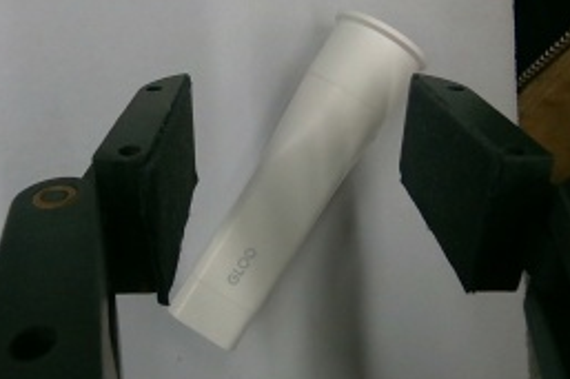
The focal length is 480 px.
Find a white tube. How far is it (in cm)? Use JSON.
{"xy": [353, 87], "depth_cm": 11.9}
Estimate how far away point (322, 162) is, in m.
0.122
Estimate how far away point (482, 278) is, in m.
0.073
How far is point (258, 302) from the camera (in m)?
0.127
